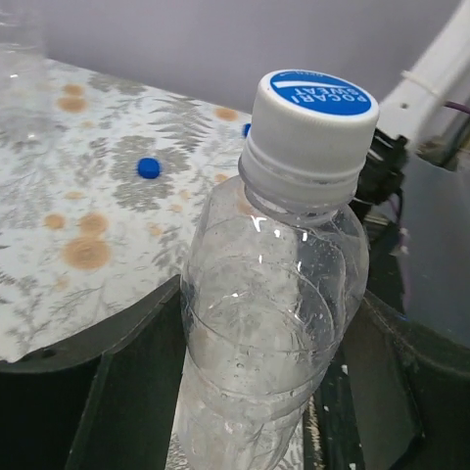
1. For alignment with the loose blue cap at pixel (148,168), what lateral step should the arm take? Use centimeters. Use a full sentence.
In the left-right direction, the loose blue cap at pixel (148,168) is displaced from the claw by 15.7 cm to the left.
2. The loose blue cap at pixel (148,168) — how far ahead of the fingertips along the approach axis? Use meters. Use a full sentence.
To be level with the loose blue cap at pixel (148,168), the gripper must still advance 0.303 m.
